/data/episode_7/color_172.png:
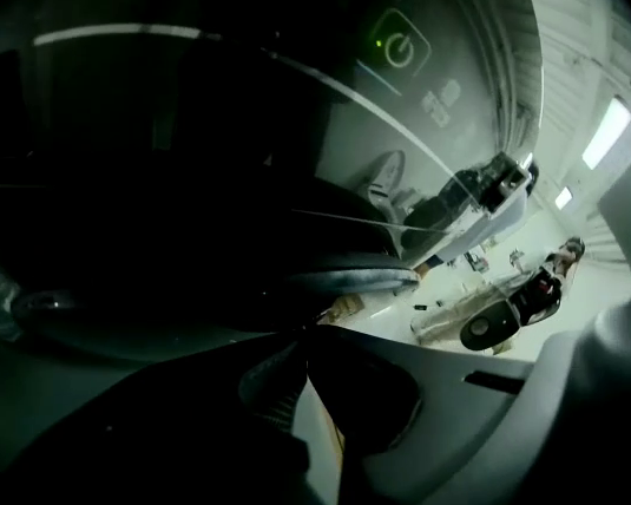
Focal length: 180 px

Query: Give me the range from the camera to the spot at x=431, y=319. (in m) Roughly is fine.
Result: approximately 1.7 metres
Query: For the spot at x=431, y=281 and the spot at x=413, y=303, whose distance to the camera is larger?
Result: the spot at x=431, y=281
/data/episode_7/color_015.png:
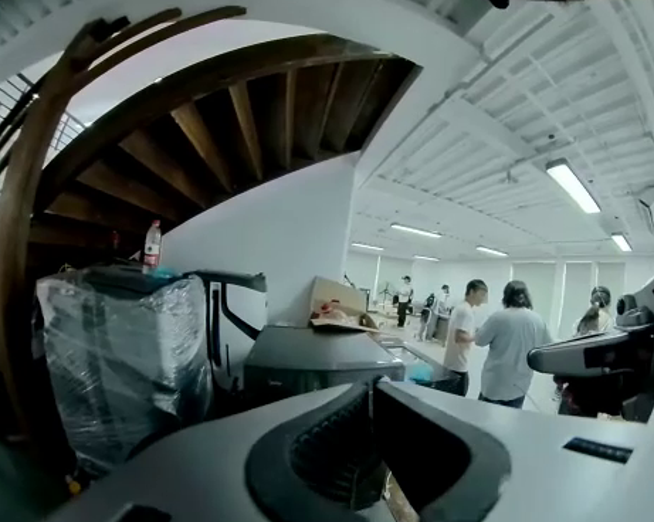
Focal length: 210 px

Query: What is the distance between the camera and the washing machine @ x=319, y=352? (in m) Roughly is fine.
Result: approximately 0.8 metres
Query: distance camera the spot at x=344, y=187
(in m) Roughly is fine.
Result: approximately 2.2 metres
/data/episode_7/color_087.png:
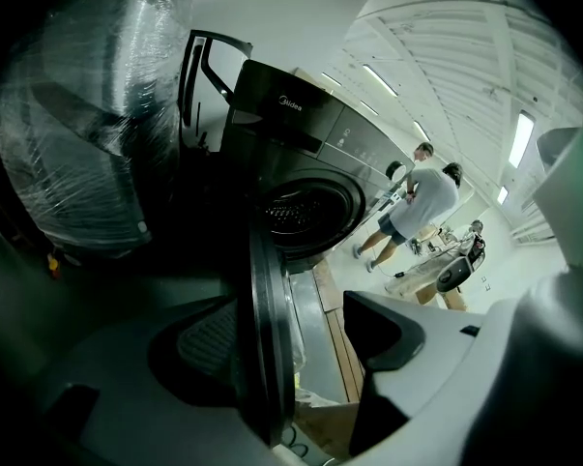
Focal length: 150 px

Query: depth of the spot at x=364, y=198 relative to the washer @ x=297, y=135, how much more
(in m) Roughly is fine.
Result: approximately 0.2 metres
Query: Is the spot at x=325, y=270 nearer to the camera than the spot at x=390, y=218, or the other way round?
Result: the spot at x=325, y=270
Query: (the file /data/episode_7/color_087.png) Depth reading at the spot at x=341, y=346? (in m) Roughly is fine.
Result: approximately 0.8 metres
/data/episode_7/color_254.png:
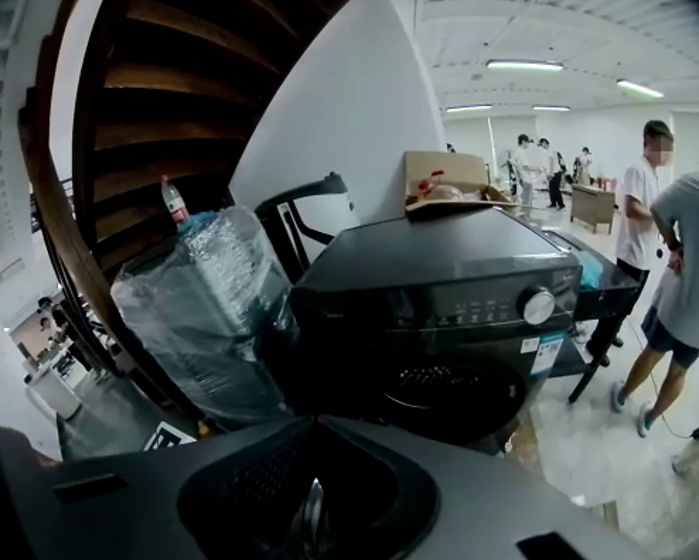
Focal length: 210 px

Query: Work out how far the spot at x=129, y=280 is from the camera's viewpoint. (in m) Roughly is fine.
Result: approximately 0.5 metres
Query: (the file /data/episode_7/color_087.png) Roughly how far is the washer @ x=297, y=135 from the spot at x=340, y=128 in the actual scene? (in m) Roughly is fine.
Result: approximately 0.1 metres
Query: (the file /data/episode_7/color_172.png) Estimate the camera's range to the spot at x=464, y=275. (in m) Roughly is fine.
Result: approximately 2.9 metres
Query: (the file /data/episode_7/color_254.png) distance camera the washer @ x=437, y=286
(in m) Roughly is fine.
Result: approximately 0.3 metres
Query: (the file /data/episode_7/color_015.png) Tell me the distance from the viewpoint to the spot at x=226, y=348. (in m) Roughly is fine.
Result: approximately 1.4 metres
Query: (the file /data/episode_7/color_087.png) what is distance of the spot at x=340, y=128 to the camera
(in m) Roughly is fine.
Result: approximately 0.3 metres
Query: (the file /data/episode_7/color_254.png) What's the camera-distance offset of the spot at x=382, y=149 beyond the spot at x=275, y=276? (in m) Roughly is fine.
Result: approximately 0.6 metres
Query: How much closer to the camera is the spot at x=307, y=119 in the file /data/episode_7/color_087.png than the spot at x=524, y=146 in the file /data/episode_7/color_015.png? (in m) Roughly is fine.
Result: 1.1 metres
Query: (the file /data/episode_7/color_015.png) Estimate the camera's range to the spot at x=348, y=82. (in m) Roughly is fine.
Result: approximately 1.2 metres
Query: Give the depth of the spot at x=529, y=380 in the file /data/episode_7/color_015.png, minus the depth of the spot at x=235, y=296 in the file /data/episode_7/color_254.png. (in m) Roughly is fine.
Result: 0.4 metres
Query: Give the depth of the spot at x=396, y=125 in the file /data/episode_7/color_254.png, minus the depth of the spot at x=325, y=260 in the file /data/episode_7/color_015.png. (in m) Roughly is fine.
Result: -0.8 metres
